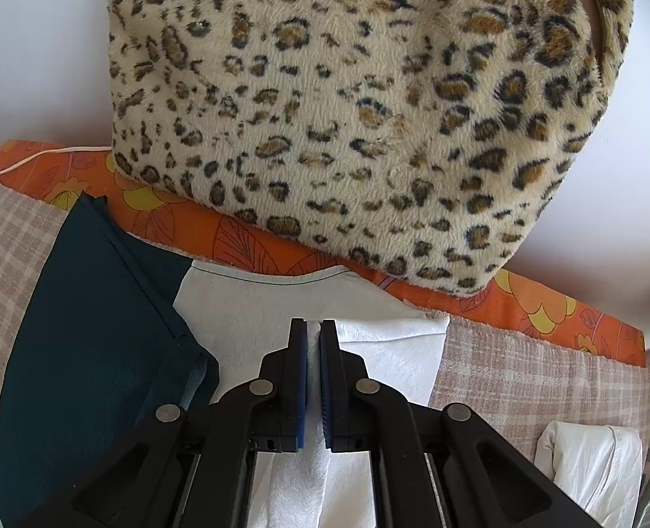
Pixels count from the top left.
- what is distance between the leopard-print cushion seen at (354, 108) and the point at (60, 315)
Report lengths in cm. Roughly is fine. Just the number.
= 26
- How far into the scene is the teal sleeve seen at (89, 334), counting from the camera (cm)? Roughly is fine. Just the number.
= 16
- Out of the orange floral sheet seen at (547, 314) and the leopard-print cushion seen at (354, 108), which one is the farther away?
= orange floral sheet
